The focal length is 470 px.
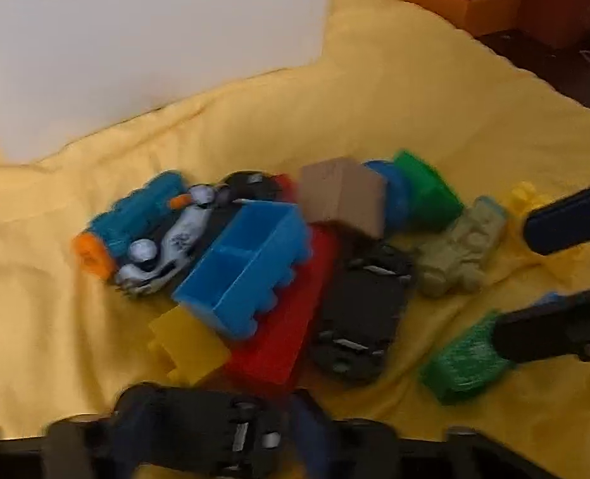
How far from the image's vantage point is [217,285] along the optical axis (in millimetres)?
155

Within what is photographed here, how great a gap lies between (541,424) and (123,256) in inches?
7.16

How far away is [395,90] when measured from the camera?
0.978 feet

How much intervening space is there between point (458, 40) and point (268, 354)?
33.0 centimetres

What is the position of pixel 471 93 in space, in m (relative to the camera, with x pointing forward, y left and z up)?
(0.304, -0.126, 0.103)

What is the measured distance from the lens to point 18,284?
0.579ft

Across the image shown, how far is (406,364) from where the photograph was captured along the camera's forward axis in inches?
6.83

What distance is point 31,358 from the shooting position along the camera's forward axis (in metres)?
0.158

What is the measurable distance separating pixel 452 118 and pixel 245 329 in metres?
0.210

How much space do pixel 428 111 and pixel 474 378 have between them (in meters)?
0.184

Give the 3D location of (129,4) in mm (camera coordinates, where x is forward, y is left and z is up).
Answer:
(211, 80, 124)

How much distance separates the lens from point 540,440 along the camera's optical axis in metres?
0.155

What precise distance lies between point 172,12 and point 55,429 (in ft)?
0.733

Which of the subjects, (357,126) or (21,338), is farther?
(357,126)

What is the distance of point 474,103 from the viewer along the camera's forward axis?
11.69 inches

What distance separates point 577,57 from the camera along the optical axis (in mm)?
439

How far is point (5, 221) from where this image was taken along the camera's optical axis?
0.198 m

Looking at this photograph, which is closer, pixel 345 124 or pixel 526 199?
pixel 526 199

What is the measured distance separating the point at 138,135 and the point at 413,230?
156 mm

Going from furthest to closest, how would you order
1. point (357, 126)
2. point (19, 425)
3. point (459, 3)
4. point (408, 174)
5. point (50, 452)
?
point (459, 3)
point (357, 126)
point (408, 174)
point (19, 425)
point (50, 452)

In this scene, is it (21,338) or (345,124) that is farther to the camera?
(345,124)

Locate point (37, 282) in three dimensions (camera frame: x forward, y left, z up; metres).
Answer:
(0.179, 0.109, -0.017)

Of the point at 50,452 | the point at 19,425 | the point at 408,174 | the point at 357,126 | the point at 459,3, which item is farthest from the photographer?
the point at 459,3
